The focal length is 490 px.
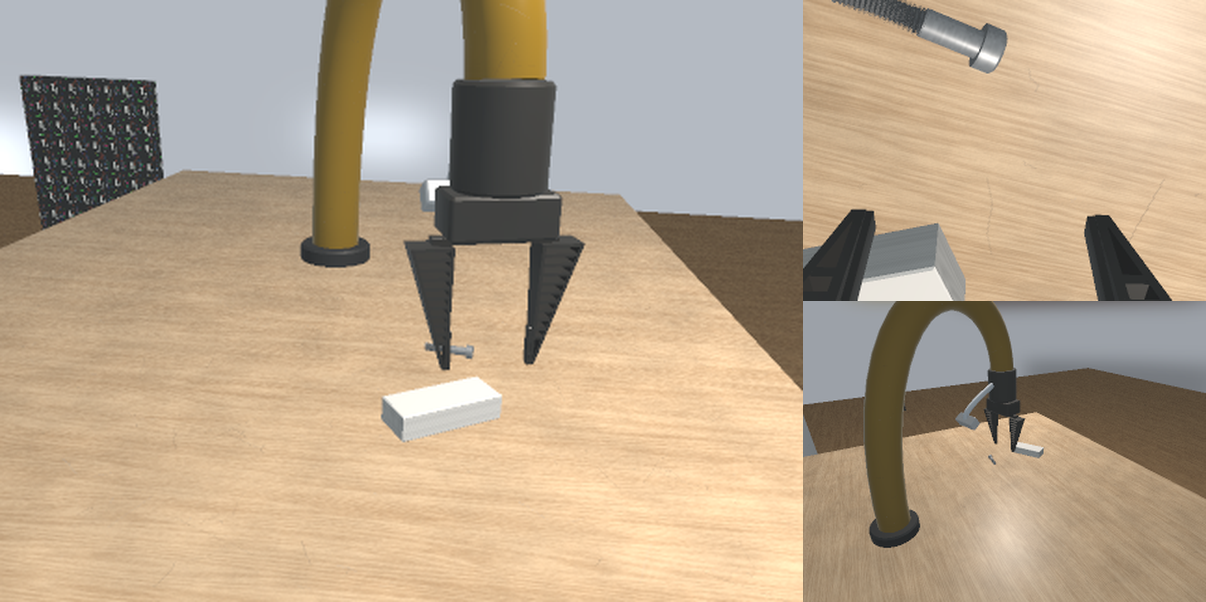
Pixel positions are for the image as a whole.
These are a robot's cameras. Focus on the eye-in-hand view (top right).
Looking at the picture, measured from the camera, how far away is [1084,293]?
21.2 centimetres

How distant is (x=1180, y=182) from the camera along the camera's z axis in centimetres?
17.2

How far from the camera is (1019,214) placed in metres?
0.179

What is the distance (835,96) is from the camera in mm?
143

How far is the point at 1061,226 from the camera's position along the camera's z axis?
0.605 ft

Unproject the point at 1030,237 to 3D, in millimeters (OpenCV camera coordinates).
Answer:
(10, 33, 188)

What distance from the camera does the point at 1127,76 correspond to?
0.144 metres

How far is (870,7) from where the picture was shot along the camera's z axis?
117 mm

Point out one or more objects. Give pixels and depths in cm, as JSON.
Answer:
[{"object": "block", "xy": [891, 294], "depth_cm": 17.3}, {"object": "bolt", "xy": [926, 23], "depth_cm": 12.0}]

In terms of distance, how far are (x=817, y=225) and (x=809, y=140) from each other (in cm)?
4.0

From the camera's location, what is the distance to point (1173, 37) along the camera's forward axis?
13.6 centimetres

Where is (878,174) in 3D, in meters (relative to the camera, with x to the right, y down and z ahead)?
(-0.043, 0.008, 0.165)

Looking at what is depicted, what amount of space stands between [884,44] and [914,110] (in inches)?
0.94
